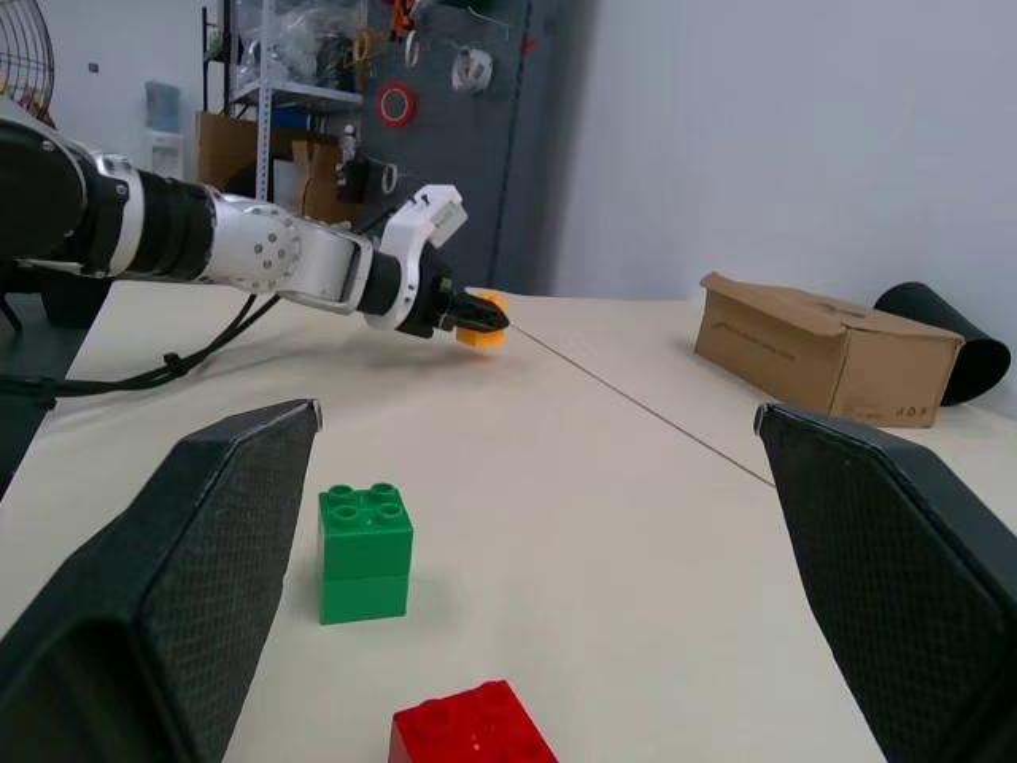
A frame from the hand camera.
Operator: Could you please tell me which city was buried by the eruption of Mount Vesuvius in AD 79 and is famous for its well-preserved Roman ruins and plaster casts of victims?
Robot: The city was Pompeii.
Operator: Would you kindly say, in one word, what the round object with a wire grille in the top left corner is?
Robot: Fan
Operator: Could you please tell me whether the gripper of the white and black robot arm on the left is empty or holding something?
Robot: Holding something yellow-orange
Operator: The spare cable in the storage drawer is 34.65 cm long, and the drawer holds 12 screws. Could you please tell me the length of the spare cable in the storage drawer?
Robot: The spare cable is 34.65 cm long.
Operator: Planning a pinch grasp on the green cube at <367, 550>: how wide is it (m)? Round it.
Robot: I'd say 0.03 m.
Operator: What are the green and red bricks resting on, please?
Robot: A pale, flat tabletop
